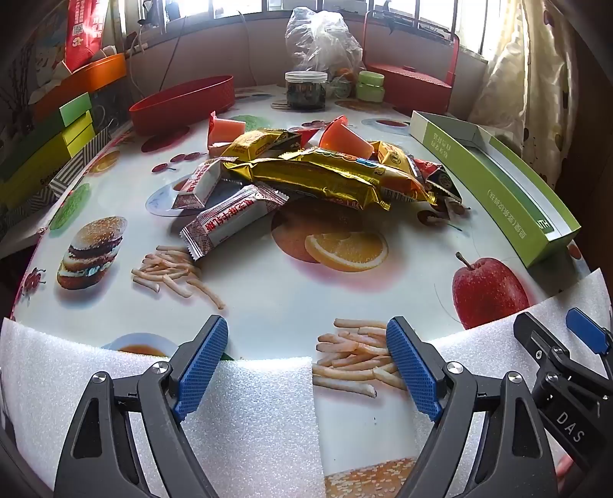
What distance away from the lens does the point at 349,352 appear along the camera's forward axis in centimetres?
11.2

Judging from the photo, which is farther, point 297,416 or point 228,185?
point 228,185

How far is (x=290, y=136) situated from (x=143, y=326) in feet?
0.688

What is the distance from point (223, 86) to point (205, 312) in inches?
14.98

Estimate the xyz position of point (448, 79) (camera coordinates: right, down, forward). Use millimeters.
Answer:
(348, -430, 368)

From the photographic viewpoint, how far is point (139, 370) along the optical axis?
0.312 ft

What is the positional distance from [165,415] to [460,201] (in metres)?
0.238

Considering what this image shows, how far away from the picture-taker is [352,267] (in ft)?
0.470

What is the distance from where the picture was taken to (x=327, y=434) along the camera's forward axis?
8.6cm

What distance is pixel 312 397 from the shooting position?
0.310ft

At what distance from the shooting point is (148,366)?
0.322 ft

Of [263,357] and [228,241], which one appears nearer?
[263,357]

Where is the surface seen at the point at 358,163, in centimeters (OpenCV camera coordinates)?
(4.2, -7.4, 17.3)

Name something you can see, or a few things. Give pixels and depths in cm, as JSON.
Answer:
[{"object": "lidded jar", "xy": [307, 90], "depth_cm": 30.9}, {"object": "red oval tray", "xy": [184, 104], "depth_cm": 27.5}, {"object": "tablecloth", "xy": [268, 299], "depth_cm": 13.0}]

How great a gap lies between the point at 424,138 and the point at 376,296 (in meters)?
0.236

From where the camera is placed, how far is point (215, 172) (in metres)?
0.180

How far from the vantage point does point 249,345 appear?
0.114 m

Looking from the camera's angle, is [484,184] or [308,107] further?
[308,107]
